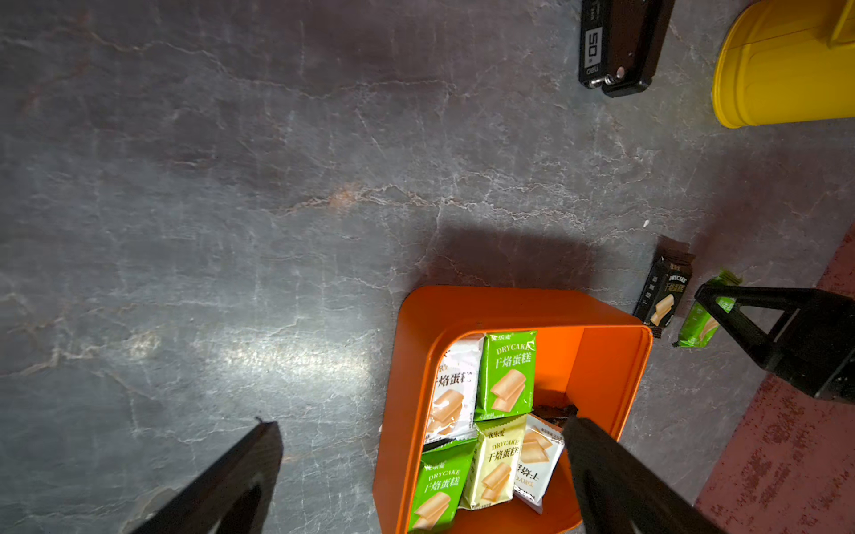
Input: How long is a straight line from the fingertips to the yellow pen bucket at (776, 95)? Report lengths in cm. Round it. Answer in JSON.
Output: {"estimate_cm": 35}
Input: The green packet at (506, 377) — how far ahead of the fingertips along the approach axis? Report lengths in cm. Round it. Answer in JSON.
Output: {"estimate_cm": 10}
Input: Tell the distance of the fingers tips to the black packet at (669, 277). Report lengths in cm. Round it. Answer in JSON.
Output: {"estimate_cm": 31}
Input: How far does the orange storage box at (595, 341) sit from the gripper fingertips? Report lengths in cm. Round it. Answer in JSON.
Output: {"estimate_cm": 23}
